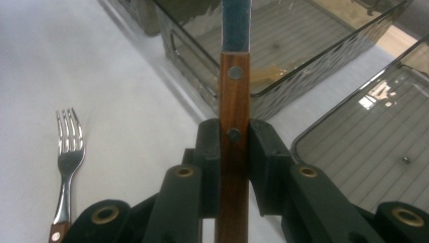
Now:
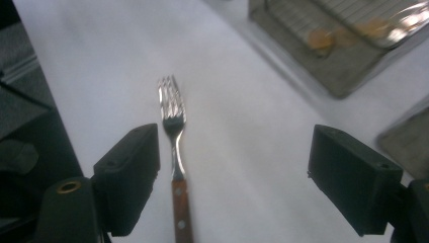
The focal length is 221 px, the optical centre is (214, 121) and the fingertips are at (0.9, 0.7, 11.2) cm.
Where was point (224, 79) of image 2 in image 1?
[131, 113]
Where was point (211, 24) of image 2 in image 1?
[130, 60]
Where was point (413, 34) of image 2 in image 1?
[278, 84]
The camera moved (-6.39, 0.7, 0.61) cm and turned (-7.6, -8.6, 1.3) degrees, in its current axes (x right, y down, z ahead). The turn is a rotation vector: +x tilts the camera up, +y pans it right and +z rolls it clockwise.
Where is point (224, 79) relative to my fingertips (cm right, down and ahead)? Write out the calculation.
In image 1: (131, 113)
Lens distortion: small
Corrected for the turn = (131, 113) rotated by (7.6, 8.6, -1.3) degrees = (166, 86)
Shift in x = 166 - 224 = -58 px
Pixels from centre = 166 - 214 = -48 px
Depth = (focal length · move right - pixels from centre · move ahead) / shift = (221 · (-6.39) - (-48) · 0.61) / (-58) = (-1412.19 - (-29.28)) / (-58) = -1382.91 / (-58) = 23.8 cm
Right of the camera = (x - centre x) · depth / focal length = (224 - 214) · 23.8 / 221 = 1.1 cm
Down from the camera = (y - centre y) · depth / focal length = (79 - 121) · 23.8 / 221 = -4.5 cm
From the fingertips = (right, down, depth) - fingertips = (1.1, -4.5, 23.8) - (0.9, 0.7, 11.2) = (0.2, -5.2, 12.6) cm
Between the fingers? no
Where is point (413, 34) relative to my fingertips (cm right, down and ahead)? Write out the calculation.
In image 1: (278, 84)
Lens distortion: small
Corrected for the turn = (278, 84) rotated by (7.6, 8.6, -1.3) degrees = (318, 48)
Shift in x = 318 - 413 = -95 px
Pixels from centre = 318 - 214 = 104 px
Depth = (focal length · move right - pixels from centre · move ahead) / shift = (221 · (-6.39) - 104 · 0.61) / (-95) = (-1412.19 - 63.44) / (-95) = -1475.63 / (-95) = 15.5 cm
Right of the camera = (x - centre x) · depth / focal length = (413 - 214) · 15.5 / 221 = 14.0 cm
Down from the camera = (y - centre y) · depth / focal length = (34 - 121) · 15.5 / 221 = -6.1 cm
From the fingertips = (right, down, depth) - fingertips = (14.0, -6.1, 15.5) - (0.9, 0.7, 11.2) = (13.1, -6.8, 4.3) cm
Between the fingers? no
